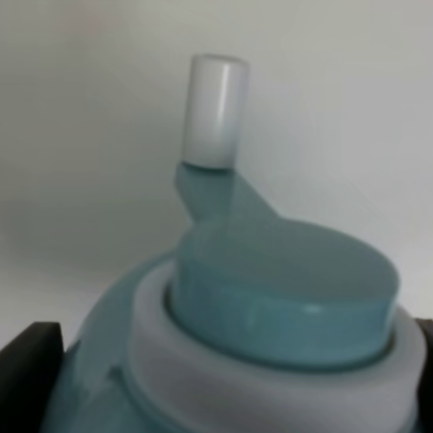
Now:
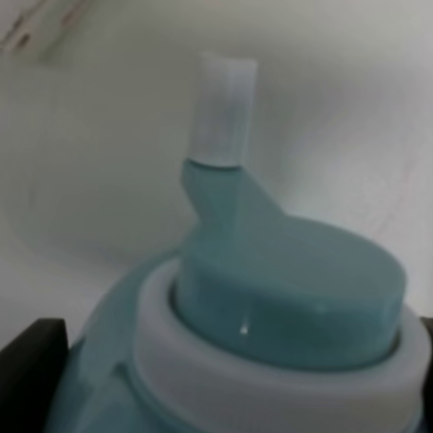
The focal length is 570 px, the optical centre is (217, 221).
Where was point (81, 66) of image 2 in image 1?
out of view
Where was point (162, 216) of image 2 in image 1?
out of view
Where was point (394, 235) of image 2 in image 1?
out of view
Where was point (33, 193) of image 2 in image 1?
out of view
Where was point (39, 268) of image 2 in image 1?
out of view
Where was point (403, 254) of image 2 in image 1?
out of view
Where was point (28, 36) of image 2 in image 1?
out of view
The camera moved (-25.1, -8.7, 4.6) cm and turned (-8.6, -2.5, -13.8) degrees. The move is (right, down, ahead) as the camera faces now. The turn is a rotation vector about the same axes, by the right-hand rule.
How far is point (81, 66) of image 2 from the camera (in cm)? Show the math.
Match in image 1: out of view, so can't triangulate
Depth ~ 17.7 cm
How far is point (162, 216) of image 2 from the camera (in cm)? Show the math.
Match in image 1: out of view, so can't triangulate
Depth ~ 18.6 cm
